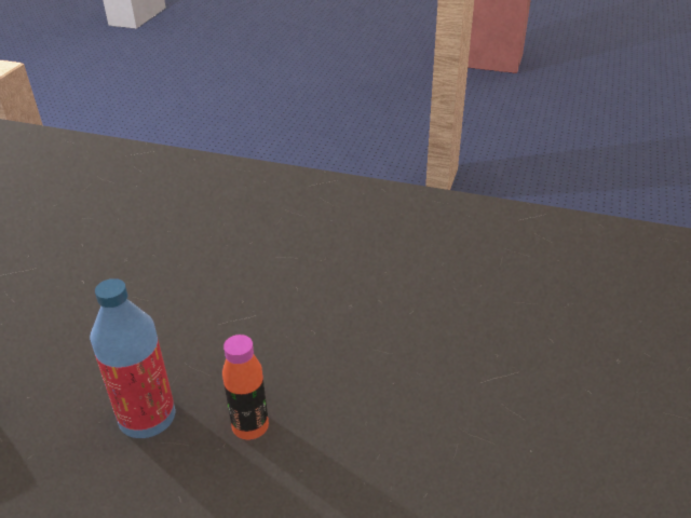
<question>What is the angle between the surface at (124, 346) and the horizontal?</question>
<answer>around 64°</answer>
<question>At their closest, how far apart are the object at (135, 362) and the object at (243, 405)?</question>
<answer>around 7.0 cm</answer>
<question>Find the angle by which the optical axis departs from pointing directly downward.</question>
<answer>around 51°</answer>
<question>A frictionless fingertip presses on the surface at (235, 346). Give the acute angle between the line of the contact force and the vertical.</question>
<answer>around 0°</answer>
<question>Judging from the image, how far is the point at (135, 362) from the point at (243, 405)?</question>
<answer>around 12.4 cm</answer>
